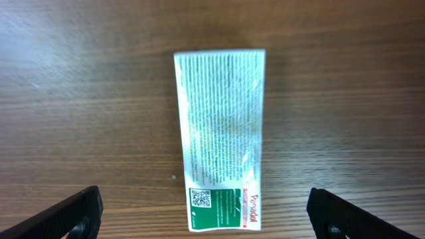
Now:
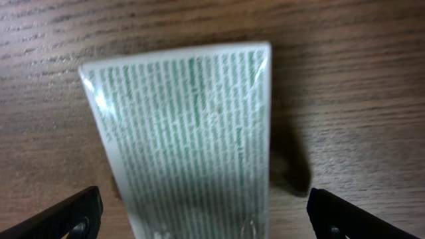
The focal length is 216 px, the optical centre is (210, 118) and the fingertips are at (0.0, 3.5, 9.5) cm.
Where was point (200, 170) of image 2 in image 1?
[227, 111]
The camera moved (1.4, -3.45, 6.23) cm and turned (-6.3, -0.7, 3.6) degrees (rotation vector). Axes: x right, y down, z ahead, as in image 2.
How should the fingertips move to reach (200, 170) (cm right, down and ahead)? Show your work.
Same point in image 1: (227, 111)
Lens distortion: small
Corrected for the turn = (227, 111) rotated by (6.3, 0.7, -3.6) degrees = (229, 86)
Disparity in y = 86 - 170 = -84 px
Pixels from centre = 86 - 118 = -32 px
Depth = (focal length × move down - pixels from centre × move ahead) / disparity = (216 × (-3.45) - (-32) × 6.23) / (-84) = (-745.2 - (-199.36)) / (-84) = -545.84 / (-84) = 6.5 cm
Right of the camera = (x - centre x) × depth / focal length = (200 - 210) × 6.5 / 216 = -0.3 cm
Down from the camera = (y - centre y) × depth / focal length = (170 - 118) × 6.5 / 216 = 1.6 cm
Offset = (right, down, depth) - fingertips = (-0.3, 1.6, 6.5) - (0.0, 3.5, 9.5) = (-0.3, -1.9, -3.0) cm
Would the fingertips close on that exact spot? no
